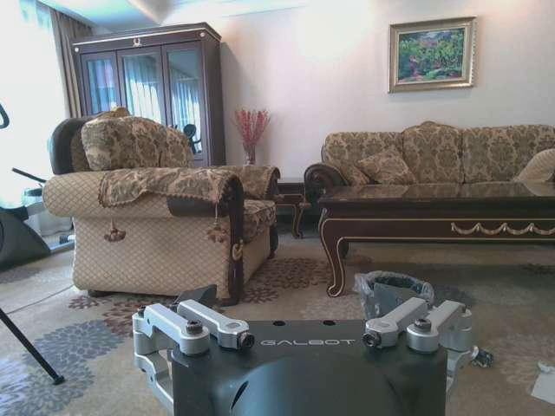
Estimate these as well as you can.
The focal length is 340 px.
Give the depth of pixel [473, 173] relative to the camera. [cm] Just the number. 311.2
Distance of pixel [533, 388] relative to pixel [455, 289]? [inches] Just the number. 32.0
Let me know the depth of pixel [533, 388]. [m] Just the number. 1.022
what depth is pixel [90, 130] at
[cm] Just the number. 166.5
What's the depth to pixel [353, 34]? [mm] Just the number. 3474
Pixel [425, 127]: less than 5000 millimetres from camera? Yes.
